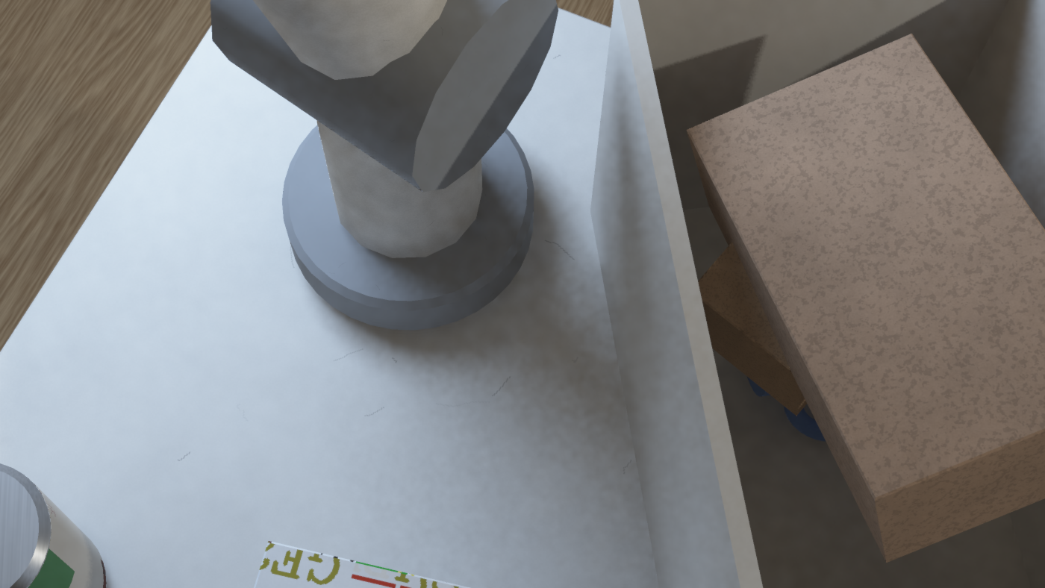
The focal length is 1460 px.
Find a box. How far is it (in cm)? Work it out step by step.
Location: (893, 286)
Edges: (807, 79), (1021, 507)
Size in the image = sqrt((1021 - 807)**2 + (507 - 79)**2) = 479 px
Physical size ~ 20.5 cm
Distance from the camera = focal length * physical size / size in the image = 1460 * 20.5 / 479 = 62.5 cm
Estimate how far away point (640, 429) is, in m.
0.759
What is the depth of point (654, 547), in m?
0.762
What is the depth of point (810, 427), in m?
0.782
